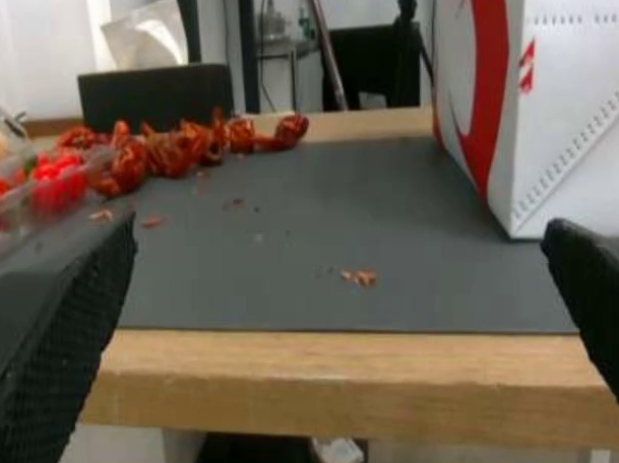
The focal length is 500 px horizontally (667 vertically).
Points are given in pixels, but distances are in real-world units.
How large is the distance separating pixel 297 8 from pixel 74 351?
283.9 centimetres

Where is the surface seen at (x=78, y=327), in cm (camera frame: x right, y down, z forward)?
(-4.4, 1.4, 9.3)

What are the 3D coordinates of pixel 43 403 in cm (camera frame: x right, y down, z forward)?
(-4.4, 2.2, 8.1)

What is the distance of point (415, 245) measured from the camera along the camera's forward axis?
0.999 ft

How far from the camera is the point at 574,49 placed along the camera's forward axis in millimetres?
269

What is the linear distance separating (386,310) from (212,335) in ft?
0.275

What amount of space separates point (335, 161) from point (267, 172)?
73 millimetres

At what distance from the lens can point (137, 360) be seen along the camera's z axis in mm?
218

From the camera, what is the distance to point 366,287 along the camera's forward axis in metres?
0.262

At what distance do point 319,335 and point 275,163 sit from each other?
317 mm

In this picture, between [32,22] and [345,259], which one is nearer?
[345,259]

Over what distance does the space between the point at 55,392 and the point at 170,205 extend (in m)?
0.347

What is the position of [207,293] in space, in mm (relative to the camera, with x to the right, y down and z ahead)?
(-56, 26, 269)

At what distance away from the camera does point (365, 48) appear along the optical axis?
8.763ft

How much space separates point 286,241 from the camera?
0.329 meters

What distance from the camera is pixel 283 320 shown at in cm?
23.9

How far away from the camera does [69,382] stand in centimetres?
9.0

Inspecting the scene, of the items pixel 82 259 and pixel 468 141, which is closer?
pixel 82 259

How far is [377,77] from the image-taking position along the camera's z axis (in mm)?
2662

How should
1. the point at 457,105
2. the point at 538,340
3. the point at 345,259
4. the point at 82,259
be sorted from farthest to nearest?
the point at 457,105 → the point at 345,259 → the point at 538,340 → the point at 82,259

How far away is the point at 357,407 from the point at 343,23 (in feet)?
9.052

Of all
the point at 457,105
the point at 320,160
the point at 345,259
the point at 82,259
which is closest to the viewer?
the point at 82,259

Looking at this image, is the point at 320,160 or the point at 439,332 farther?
the point at 320,160
